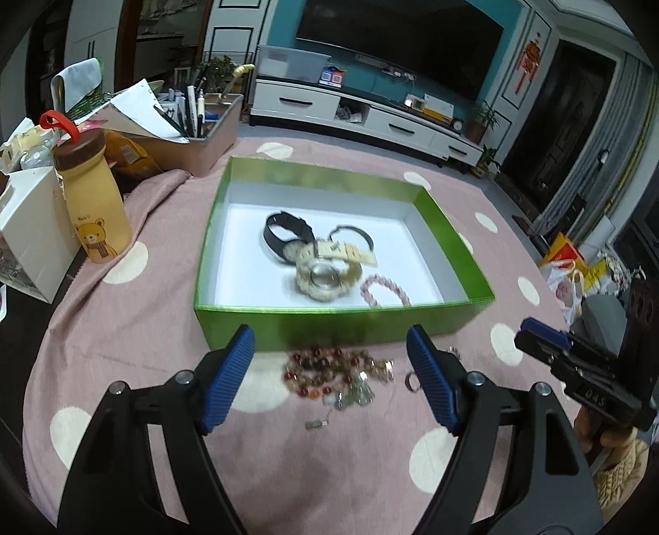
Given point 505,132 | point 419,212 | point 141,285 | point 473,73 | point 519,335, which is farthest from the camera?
point 505,132

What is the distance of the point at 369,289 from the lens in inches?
11.08

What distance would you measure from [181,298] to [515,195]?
3.09 metres

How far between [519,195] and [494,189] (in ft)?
1.09

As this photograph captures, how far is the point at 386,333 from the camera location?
0.714 ft

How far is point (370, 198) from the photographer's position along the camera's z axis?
35.3 cm

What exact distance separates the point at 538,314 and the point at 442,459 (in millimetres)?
354

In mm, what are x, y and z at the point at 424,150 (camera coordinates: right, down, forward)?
(811, -941, 1899)

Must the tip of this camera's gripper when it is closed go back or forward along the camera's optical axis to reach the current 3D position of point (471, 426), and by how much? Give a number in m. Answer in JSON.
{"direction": "back", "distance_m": 0.079}

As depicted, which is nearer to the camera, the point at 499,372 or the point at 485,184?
the point at 499,372

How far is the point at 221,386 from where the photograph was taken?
75 millimetres

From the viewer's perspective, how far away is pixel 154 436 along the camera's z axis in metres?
0.12

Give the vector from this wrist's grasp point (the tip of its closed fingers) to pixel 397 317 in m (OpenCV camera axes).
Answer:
(0.054, 0.010, 0.063)

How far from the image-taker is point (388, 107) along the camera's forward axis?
5.230ft

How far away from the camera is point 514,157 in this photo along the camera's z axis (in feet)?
7.28

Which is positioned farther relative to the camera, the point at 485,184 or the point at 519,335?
the point at 485,184

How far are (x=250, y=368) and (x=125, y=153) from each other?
312 mm

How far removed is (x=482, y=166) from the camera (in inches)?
86.16

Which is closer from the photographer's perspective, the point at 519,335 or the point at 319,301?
the point at 519,335

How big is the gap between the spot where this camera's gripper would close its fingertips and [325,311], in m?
0.04

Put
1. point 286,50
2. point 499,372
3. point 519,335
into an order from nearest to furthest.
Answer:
point 519,335
point 499,372
point 286,50

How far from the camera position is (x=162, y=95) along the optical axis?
34.2 centimetres

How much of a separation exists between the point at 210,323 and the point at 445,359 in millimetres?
143

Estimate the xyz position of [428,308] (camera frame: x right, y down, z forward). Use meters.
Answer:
(0.081, 0.038, 0.193)

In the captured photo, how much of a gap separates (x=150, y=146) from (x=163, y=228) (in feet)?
0.46

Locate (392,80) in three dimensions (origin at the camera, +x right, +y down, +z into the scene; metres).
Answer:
(0.526, -1.507, 1.677)

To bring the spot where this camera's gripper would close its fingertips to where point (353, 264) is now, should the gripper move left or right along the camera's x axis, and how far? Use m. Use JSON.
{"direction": "right", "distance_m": 0.022}
